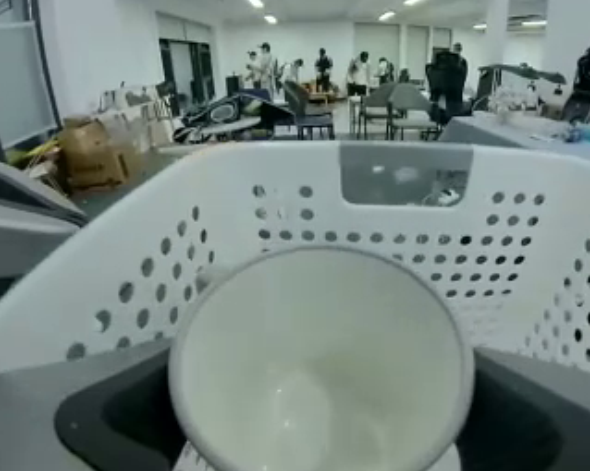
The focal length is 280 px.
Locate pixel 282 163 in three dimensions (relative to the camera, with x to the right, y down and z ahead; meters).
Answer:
(-0.008, -0.044, 0.168)

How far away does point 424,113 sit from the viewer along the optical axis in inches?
110.18

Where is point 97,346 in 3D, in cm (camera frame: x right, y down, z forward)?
(-7.4, 4.2, 9.2)

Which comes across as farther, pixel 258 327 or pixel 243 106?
pixel 243 106

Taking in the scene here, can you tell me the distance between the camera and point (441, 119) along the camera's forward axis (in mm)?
2680

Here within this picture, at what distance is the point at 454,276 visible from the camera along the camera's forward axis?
186 millimetres

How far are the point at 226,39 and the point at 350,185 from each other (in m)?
5.774

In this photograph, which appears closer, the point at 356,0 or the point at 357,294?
the point at 357,294

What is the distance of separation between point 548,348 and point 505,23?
15.199 feet

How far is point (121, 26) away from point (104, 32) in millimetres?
343

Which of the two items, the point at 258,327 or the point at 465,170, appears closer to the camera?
the point at 258,327

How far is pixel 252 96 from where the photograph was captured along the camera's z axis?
1.713 meters

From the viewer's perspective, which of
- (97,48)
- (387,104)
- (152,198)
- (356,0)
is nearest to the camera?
(152,198)

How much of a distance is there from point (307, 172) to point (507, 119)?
1.333 m

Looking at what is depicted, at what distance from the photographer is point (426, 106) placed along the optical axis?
2.501 metres

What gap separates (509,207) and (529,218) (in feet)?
0.066

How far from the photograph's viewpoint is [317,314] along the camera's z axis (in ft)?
0.276

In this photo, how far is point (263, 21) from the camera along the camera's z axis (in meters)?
4.235

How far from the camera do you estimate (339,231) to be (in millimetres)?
182

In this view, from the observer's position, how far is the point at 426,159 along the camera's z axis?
0.149 m

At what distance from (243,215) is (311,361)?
0.404 feet

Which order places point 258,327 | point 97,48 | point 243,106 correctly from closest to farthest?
point 258,327 < point 243,106 < point 97,48

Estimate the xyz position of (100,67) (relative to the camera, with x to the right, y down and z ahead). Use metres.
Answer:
(-2.620, -2.133, 2.958)
